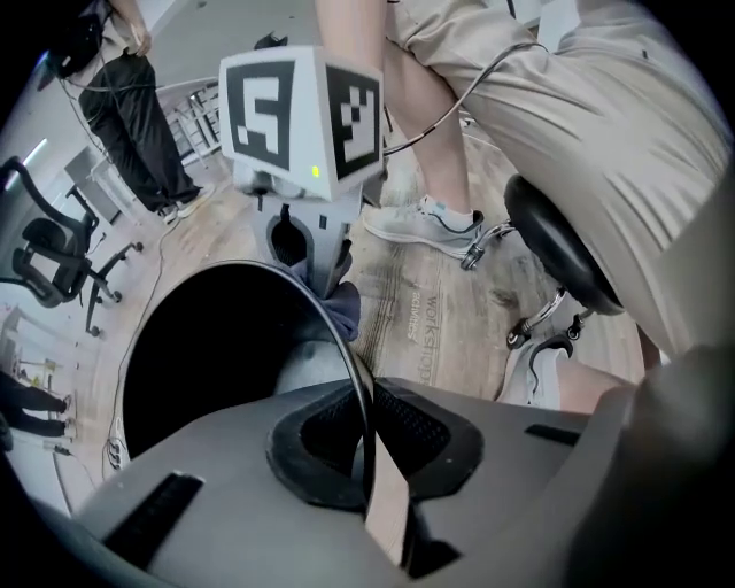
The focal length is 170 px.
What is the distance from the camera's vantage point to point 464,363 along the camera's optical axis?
299mm

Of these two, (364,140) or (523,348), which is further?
(523,348)

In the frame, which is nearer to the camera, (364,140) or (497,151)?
(364,140)

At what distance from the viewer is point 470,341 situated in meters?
0.318

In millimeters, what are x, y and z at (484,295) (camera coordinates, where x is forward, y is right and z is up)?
(365, 269, -6)

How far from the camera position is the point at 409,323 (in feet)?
1.127

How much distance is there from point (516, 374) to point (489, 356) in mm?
75

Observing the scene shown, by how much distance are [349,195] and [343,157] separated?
3.4 cm

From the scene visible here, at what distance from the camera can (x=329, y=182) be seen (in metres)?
0.071

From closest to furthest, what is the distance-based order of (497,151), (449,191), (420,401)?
(420,401) < (449,191) < (497,151)

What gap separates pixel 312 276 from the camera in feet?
0.502

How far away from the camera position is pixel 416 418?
0.065m

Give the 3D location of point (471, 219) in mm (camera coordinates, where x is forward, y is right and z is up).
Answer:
(343, 231, 166)

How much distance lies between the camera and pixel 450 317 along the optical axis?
1.129 feet

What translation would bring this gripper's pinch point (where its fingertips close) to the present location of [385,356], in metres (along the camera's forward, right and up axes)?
(0.204, 0.022, -0.066)

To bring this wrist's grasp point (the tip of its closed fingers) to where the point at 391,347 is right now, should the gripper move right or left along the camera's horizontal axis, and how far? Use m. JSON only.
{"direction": "right", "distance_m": 0.034}

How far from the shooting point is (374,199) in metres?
0.128

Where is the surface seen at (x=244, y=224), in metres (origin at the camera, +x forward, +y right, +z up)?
(0.535, -0.462, 0.254)

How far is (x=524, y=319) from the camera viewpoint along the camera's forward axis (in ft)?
0.924

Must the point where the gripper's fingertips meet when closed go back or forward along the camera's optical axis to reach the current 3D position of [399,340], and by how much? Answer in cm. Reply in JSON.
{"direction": "forward", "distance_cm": 21.7}

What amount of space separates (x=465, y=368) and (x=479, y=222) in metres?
0.313

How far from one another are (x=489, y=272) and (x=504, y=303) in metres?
0.089

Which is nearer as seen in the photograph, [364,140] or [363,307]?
[364,140]

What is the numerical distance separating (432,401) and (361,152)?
0.433ft

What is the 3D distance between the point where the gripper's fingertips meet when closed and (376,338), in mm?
224

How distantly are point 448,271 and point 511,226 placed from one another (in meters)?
0.174

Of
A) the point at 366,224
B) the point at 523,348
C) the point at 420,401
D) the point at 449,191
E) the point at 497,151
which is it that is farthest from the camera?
the point at 497,151
